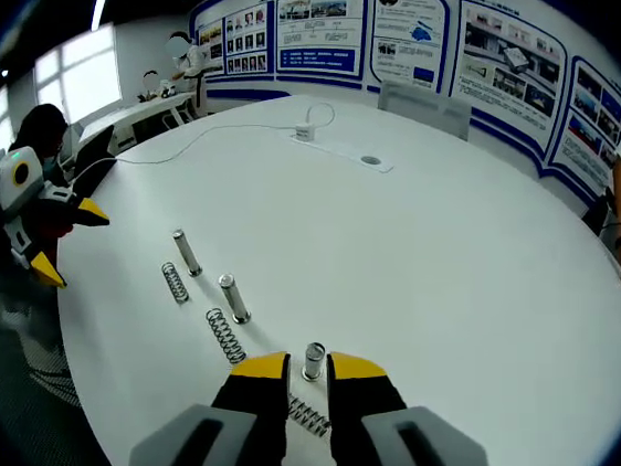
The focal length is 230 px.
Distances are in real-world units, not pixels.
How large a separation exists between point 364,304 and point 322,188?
0.680ft

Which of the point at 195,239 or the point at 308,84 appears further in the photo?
the point at 308,84

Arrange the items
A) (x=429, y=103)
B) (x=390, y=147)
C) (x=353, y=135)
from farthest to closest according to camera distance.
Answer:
(x=429, y=103), (x=353, y=135), (x=390, y=147)

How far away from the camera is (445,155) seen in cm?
55.7

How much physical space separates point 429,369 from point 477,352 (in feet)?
0.208

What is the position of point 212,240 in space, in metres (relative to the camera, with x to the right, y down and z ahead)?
(-0.121, 0.008, 0.271)

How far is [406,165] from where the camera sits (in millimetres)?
459

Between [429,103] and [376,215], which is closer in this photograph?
[376,215]

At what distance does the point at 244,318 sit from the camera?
0.192 meters

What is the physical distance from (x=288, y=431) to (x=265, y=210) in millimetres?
265

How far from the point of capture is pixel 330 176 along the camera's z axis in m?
0.397

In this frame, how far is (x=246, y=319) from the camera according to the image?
0.194m

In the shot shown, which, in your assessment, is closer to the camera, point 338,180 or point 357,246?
point 357,246

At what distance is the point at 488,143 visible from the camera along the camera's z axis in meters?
1.429

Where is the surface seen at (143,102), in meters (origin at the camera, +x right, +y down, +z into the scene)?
(-2.070, -1.668, 2.004)

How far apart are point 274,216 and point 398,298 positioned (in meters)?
0.185

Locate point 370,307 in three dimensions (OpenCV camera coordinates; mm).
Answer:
(58, 71, 211)

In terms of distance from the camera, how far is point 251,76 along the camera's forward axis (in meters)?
2.627

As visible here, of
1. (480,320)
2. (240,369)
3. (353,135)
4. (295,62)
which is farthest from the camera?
(295,62)

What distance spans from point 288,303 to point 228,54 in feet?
12.721

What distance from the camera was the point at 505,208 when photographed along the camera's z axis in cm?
37.9

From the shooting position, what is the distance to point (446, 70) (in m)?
1.295

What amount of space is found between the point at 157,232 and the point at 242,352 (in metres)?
0.218
